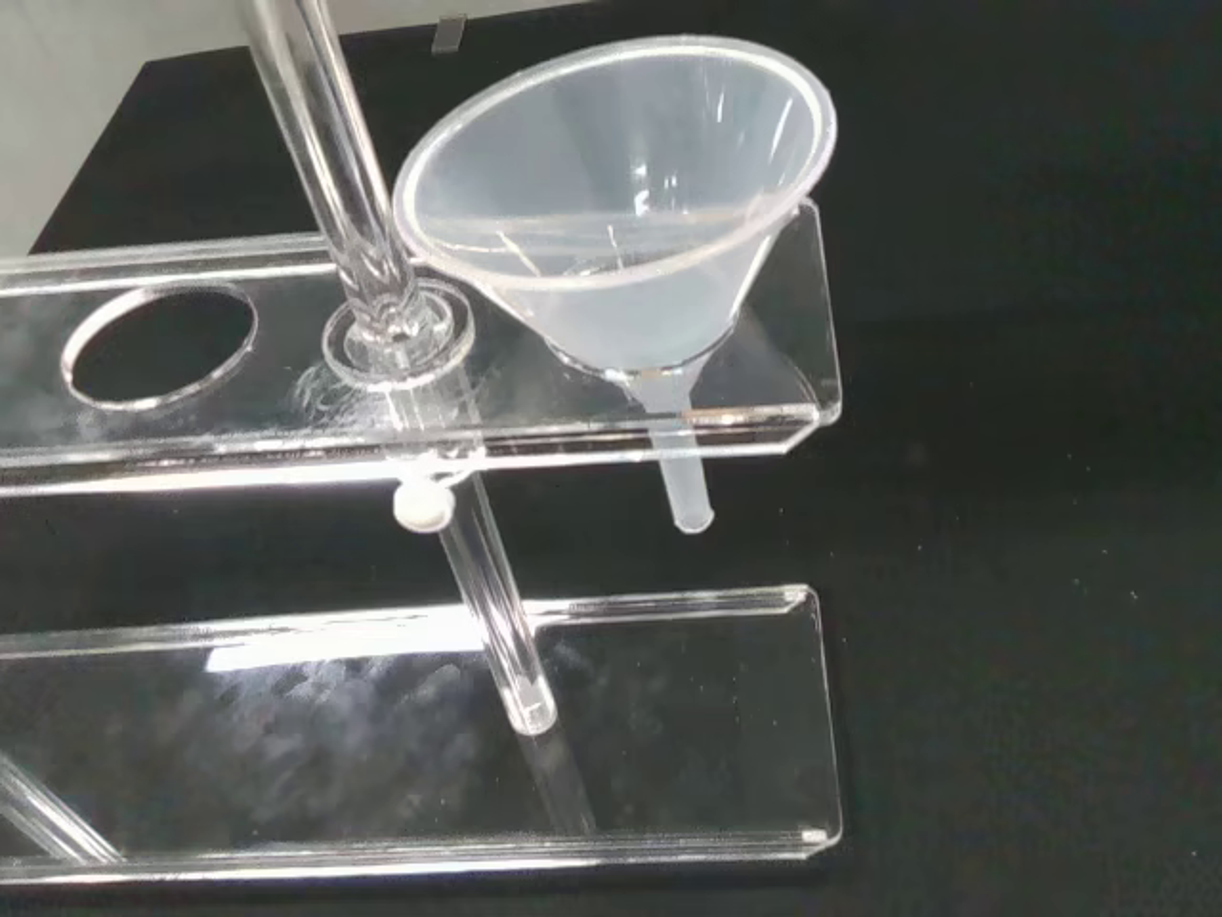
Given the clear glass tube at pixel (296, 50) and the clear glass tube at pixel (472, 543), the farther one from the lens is the clear glass tube at pixel (472, 543).
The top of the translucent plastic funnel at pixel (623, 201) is 22 cm above the tabletop.
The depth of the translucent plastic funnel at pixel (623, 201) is 27 cm.
